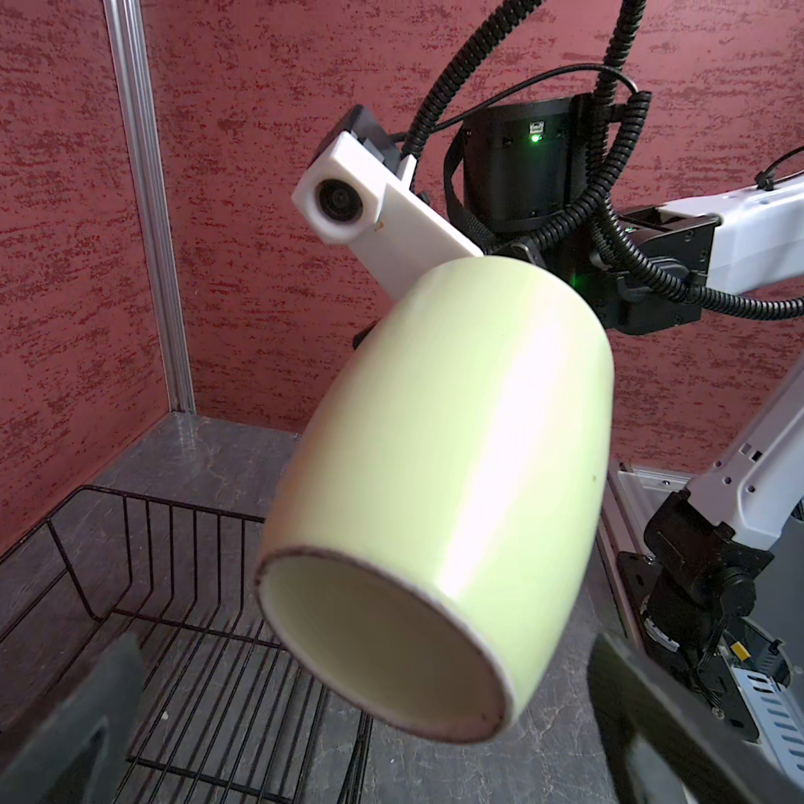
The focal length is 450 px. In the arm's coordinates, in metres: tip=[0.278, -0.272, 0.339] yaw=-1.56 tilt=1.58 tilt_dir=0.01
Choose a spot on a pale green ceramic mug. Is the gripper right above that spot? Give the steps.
Pale green ceramic mug: at (432, 523)
Where the gripper would land: (363, 653)
Gap right in the image ~ 0.012 m
Gap up in the image ~ 0.000 m
Image right, in the arm's axes = (cos(yaw), sin(yaw)) = (cos(-1.56), sin(-1.56)) = (0.011, -1.000)
Image up, in the arm's axes = (-sin(yaw), cos(yaw)) = (1.000, 0.011)
Move = gap right * image right + gap up * image up = 0.012 * (0.011, -1.000) + 0.000 * (1.000, 0.011) = (0.000, -0.012) m
New position = tip + move = (0.278, -0.272) + (0.000, -0.012) = (0.278, -0.284) m
Length of the move = sqrt(0.000**2 + (-0.012)**2) = 0.012 m
Lined up (within 0.02 m)? 0.012 < 0.02, so yes
